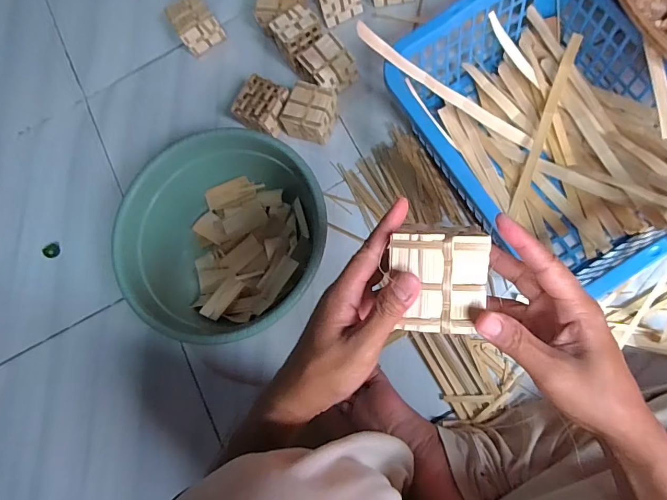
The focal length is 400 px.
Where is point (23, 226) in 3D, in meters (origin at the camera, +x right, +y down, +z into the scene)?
(-0.541, -0.037, 0.783)

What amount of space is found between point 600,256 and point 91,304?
83.1cm

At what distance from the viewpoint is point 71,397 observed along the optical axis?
69.7cm

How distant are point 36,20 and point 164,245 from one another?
21.51 inches

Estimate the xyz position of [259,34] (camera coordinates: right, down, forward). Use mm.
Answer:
(-127, -383, 771)

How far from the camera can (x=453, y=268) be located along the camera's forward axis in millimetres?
276

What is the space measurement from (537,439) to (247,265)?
0.478 meters

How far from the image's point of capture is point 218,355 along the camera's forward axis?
0.646 m

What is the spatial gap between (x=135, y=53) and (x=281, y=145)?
417mm

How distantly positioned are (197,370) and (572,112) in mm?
688

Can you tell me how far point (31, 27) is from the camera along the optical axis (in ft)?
2.816

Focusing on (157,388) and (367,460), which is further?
(157,388)

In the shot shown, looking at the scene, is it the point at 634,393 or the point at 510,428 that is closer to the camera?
the point at 634,393

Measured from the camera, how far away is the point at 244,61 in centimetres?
76.4

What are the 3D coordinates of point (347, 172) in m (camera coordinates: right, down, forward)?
(0.027, -0.126, 0.678)

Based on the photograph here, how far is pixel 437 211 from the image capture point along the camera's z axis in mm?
624

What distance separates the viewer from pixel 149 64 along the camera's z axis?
80.2 centimetres

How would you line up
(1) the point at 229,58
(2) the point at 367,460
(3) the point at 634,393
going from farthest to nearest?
(1) the point at 229,58
(2) the point at 367,460
(3) the point at 634,393

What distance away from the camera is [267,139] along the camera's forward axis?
0.591m

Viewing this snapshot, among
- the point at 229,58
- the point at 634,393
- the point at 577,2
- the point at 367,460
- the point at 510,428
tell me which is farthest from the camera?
the point at 229,58

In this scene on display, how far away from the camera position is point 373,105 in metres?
0.689

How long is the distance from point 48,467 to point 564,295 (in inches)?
31.62

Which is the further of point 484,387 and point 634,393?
point 484,387
